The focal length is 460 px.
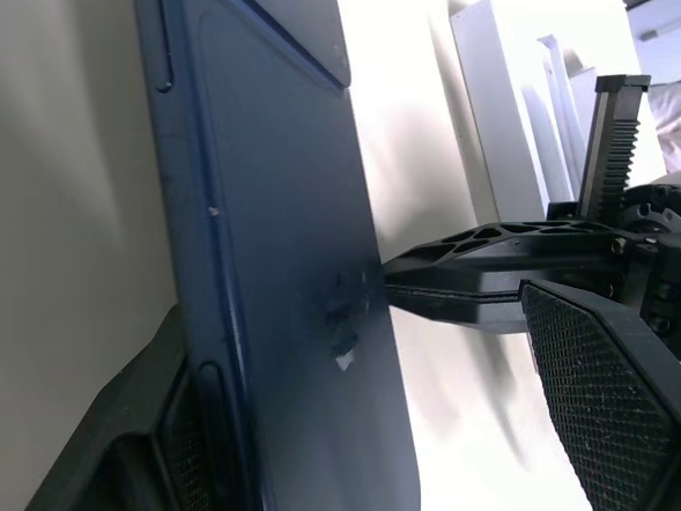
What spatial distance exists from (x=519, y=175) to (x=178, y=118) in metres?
0.216

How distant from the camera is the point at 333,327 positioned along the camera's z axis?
97mm

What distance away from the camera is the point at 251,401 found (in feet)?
0.210

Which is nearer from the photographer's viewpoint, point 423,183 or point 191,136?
point 191,136

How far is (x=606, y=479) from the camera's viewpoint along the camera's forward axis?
7.0cm

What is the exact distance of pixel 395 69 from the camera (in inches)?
7.78

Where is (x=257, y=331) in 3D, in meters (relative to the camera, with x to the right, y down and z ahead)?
(-0.012, 0.011, 0.068)

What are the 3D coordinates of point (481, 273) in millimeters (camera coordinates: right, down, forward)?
(41, 5, 133)

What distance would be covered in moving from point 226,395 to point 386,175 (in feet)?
0.424

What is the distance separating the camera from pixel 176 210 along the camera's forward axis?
0.209 feet

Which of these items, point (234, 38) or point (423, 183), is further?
point (423, 183)

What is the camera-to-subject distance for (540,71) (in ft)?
1.084

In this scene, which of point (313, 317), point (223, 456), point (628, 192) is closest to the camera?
point (223, 456)

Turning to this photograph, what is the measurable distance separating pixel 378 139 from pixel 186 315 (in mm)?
131

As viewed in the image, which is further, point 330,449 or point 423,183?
point 423,183

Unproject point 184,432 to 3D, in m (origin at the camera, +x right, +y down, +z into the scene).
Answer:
(-0.021, 0.024, 0.062)

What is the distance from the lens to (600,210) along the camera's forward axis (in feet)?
0.556

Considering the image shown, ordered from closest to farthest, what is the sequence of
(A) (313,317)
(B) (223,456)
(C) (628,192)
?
(B) (223,456) → (A) (313,317) → (C) (628,192)

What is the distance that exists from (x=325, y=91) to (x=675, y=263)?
110 millimetres

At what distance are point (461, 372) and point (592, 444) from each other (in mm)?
122

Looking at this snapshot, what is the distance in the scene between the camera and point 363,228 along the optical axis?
0.411 ft

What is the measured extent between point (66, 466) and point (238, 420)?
0.070ft

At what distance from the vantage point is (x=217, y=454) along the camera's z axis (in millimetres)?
63
